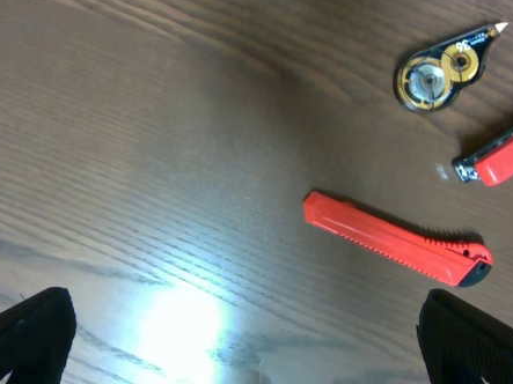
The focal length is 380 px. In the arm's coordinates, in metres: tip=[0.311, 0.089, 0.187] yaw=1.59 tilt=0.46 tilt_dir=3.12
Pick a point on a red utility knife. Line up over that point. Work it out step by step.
Red utility knife: at (455, 261)
Going straight down, the gripper lands at: (235, 220)
Error right in the picture: about 0.165 m
Error up in the picture: about -0.028 m
Picture right, in the arm's axes = (cos(yaw), sin(yaw)) = (cos(1.59), sin(1.59)) = (-0.019, 1.000)
Picture up, in the arm's axes = (-sin(yaw), cos(yaw)) = (-1.000, -0.019)
Move = error right * picture right + error up * picture up = 0.165 * (-0.019, 1.000) + (-0.028) * (-1.000, -0.019) = (0.025, 0.166) m
Target = tip + move = (0.311, 0.089) + (0.025, 0.166) = (0.336, 0.255) m
Length of the move = sqrt(0.025^2 + 0.166^2) = 0.168 m
Lined up before the move (within 0.02 m)? 0.168 >= 0.02, so no
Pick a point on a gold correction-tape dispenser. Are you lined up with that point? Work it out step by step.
Gold correction-tape dispenser: at (445, 67)
Going straight down, the gripper lands at: (235, 220)
Error right in the picture: about 0.155 m
Error up in the picture: about 0.118 m
Picture right, in the arm's axes = (cos(yaw), sin(yaw)) = (cos(1.59), sin(1.59)) = (-0.019, 1.000)
Picture up, in the arm's axes = (-sin(yaw), cos(yaw)) = (-1.000, -0.019)
Move = error right * picture right + error up * picture up = 0.155 * (-0.019, 1.000) + 0.118 * (-1.000, -0.019) = (-0.121, 0.153) m
Target = tip + move = (0.311, 0.089) + (-0.121, 0.153) = (0.190, 0.242) m
Length of the move = sqrt((-0.121)^2 + 0.153^2) = 0.195 m
Lined up (within 0.02 m)? 0.195 >= 0.02, so no
